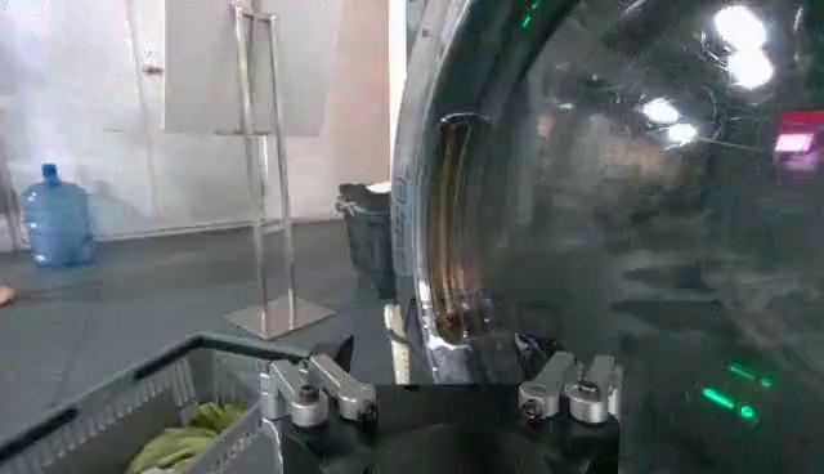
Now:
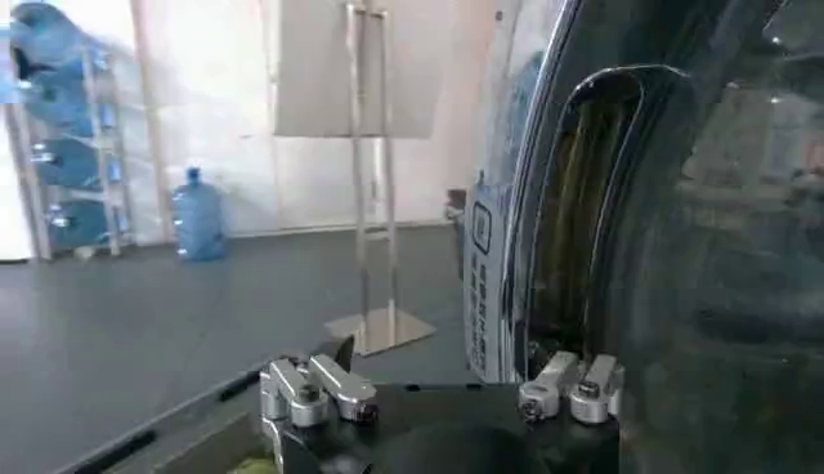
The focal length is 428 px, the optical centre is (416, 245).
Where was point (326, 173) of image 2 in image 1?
[209, 170]
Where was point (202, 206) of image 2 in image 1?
[63, 206]
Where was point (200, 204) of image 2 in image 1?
[60, 204]
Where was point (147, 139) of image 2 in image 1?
out of view
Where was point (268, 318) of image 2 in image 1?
[159, 317]
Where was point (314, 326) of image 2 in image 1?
[211, 320]
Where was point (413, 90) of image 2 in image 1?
[302, 91]
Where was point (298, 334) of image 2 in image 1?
[194, 328]
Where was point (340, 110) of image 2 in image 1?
[230, 108]
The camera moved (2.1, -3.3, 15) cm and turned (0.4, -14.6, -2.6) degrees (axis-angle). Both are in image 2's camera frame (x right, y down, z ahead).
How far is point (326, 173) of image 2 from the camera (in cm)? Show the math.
In image 1: (209, 170)
Lens distortion: small
With the camera's turn undone = (209, 170) rotated by (-0.4, 14.6, 2.6) degrees = (334, 173)
Parallax in x = 334 − 326 = 8 px, too small to triangulate
Depth by eye ≈ 297.9 cm
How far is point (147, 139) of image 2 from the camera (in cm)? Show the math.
In image 1: out of view, so can't triangulate
Depth by eye ≈ 255.2 cm
